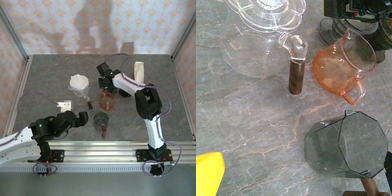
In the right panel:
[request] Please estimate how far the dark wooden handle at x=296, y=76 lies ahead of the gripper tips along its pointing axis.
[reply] The gripper's remaining advance to be level with the dark wooden handle at x=296, y=76 is 156 mm.
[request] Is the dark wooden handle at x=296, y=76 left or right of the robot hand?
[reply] To line up with the dark wooden handle at x=296, y=76, the gripper must shift left.
